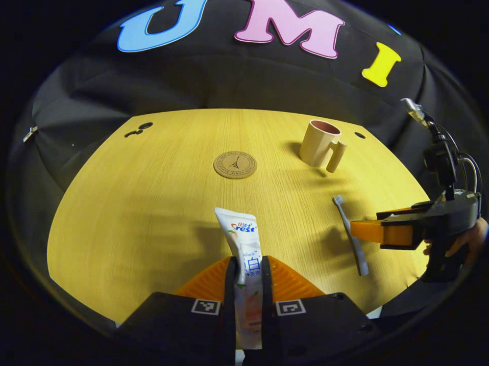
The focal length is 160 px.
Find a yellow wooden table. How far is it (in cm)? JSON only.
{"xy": [138, 214], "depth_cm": 22.4}
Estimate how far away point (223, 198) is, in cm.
27.2
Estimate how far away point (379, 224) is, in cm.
14.0
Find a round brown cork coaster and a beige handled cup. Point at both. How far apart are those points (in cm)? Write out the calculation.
Round brown cork coaster: at (235, 165), depth ≈ 33.1 cm
Beige handled cup: at (319, 144), depth ≈ 31.4 cm
Difference across the image ≈ 18.5 cm
Depth difference = 33.1 - 31.4 = 1.7 cm
Straight-line distance = sqrt(difference across the image^2 + depth difference^2) = sqrt(18.5^2 + 1.7^2) = 18.6 cm
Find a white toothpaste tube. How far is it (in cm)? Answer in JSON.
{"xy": [243, 244], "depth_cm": 12.8}
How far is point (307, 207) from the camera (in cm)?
27.2
